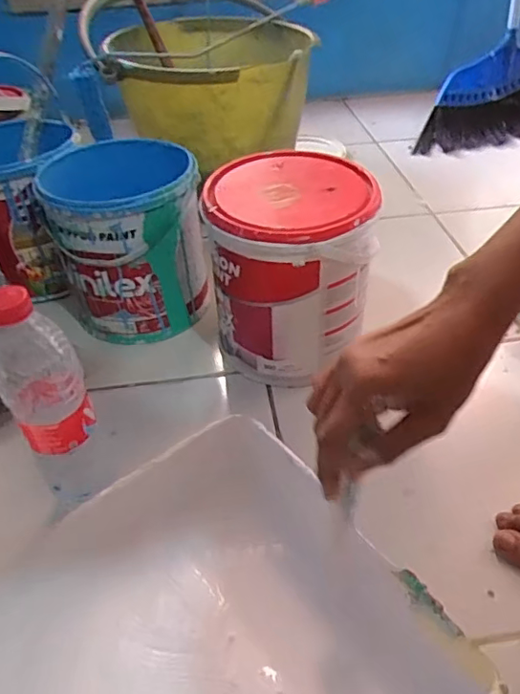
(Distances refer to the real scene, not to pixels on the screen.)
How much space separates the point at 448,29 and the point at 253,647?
1476 millimetres

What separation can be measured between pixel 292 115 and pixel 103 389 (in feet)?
1.53

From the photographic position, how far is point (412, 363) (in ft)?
1.00

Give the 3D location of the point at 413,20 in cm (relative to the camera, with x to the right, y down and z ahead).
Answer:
(35.6, -75.7, 127.9)

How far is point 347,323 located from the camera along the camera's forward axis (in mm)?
582

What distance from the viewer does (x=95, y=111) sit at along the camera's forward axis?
2.543 feet

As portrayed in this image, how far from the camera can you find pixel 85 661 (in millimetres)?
381

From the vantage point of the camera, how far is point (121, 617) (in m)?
0.40

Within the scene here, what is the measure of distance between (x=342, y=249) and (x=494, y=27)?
1.31 meters

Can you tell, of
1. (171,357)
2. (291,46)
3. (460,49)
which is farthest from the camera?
(460,49)

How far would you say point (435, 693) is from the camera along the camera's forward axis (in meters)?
0.35

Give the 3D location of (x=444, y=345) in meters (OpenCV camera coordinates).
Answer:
(0.103, -0.001, 0.308)

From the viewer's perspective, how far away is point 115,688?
0.37 meters

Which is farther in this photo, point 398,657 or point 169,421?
point 169,421

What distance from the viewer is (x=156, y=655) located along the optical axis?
1.279 ft

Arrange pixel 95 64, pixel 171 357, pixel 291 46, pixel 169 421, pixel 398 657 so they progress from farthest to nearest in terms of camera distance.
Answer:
pixel 291 46
pixel 95 64
pixel 171 357
pixel 169 421
pixel 398 657

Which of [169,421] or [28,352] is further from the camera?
[169,421]

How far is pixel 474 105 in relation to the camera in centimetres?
117.1

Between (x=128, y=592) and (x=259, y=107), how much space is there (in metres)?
0.61

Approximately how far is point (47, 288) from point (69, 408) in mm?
377

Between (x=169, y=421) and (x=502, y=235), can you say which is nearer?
(x=502, y=235)

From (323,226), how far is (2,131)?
1.755 ft

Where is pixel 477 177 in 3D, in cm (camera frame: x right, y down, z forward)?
(44.0, -34.3, 111.6)
